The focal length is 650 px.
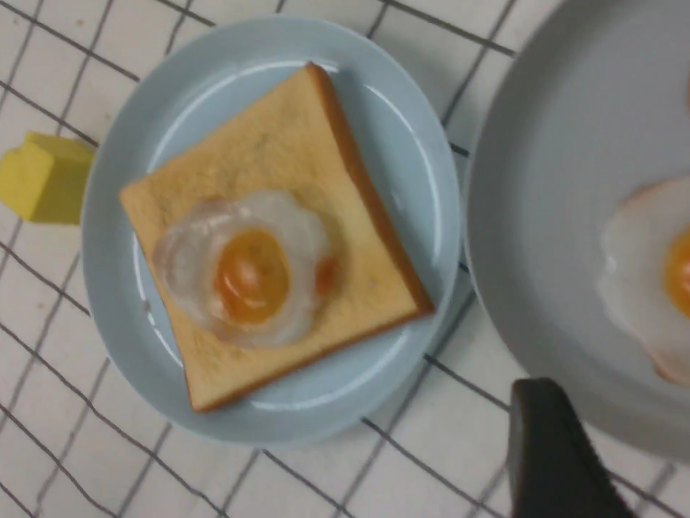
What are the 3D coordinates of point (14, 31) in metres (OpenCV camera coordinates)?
(-0.180, -0.124, 0.368)

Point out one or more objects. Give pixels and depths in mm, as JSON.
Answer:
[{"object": "egg", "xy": [247, 269], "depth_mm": 265}, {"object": "toast", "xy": [301, 137], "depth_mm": 261}]

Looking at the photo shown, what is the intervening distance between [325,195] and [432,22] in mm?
79

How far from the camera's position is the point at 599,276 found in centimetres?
22.9

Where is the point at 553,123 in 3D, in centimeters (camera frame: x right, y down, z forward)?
(7.4, -4.8, 23.1)

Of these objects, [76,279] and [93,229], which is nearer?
[93,229]

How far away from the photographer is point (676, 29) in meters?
0.211

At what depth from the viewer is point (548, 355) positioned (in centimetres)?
22.8

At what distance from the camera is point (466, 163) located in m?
0.250

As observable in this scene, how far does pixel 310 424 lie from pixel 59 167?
0.542 ft

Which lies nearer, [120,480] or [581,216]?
[581,216]

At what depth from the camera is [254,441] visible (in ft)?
0.923

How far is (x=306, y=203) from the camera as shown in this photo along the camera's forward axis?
260mm

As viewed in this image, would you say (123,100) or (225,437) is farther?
(123,100)

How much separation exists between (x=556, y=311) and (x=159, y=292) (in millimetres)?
173

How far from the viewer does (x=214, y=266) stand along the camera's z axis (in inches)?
10.90

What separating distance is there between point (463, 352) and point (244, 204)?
0.107 metres

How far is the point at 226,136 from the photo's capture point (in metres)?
0.277
